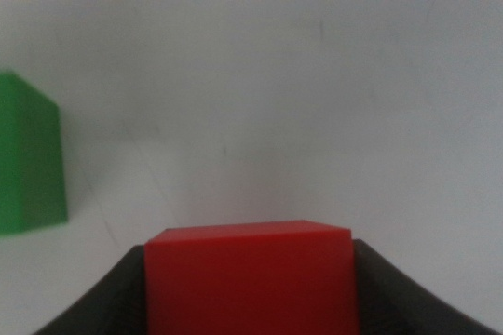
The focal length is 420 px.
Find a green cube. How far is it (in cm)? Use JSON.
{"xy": [0, 172], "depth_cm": 12.7}
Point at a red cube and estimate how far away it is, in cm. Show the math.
Location: (255, 278)
Edges: (146, 277), (354, 277)
Span in pixels = 354 - 146 = 208 px
Actual span: about 5.2 cm
Depth = focal length * actual span / span in pixels = 420 * 5.2 / 208 = 10.5 cm
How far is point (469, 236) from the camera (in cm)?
19.7
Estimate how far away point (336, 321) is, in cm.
10.5
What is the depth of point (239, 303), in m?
0.105
